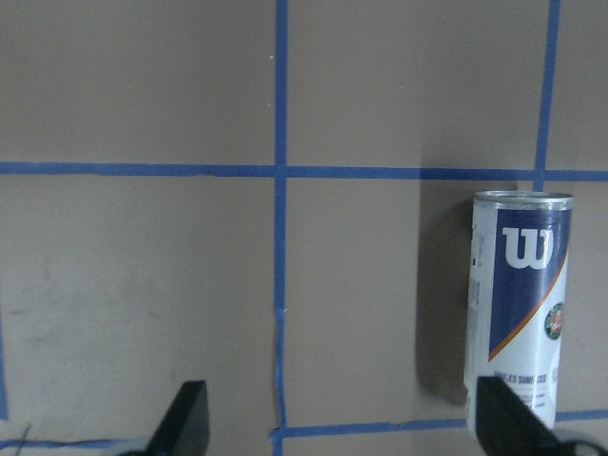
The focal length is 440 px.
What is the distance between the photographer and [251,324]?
393mm

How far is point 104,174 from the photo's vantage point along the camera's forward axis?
36.3cm

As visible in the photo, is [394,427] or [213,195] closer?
[213,195]

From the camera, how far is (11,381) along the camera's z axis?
37.6 centimetres

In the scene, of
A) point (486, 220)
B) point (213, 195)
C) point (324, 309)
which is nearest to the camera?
point (486, 220)

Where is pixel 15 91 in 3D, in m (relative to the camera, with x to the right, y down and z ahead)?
(-0.229, -0.109, 0.347)

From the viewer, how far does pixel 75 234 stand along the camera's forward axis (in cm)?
36.6

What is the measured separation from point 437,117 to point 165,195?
9.57 inches

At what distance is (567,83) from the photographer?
0.393m

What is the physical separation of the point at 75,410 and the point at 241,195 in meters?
0.240

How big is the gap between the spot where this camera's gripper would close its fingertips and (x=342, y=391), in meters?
0.269

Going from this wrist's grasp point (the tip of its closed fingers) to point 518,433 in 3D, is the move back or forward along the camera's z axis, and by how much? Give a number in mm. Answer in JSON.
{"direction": "back", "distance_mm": 45}

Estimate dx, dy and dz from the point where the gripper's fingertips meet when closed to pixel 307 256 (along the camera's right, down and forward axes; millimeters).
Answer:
(-10, -33, 230)

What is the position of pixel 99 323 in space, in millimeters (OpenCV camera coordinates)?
(-177, 81, 378)

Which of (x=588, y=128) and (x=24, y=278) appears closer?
(x=24, y=278)

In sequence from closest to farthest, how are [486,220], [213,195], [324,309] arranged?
[486,220] → [213,195] → [324,309]

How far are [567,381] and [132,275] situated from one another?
1.398 ft

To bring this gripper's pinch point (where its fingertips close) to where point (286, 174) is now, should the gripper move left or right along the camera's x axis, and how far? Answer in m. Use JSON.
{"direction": "left", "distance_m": 0.028}

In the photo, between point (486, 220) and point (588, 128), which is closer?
point (486, 220)

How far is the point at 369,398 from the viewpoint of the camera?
0.415m

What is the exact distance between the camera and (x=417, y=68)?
1.240ft

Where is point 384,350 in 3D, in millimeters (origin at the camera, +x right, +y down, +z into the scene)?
(73, 112, 410)

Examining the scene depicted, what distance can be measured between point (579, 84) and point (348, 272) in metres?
0.269

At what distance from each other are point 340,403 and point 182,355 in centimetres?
15.2

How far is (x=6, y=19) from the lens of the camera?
33.9 cm

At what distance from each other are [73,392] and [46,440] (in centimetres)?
5.1

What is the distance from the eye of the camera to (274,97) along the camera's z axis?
14.51 inches
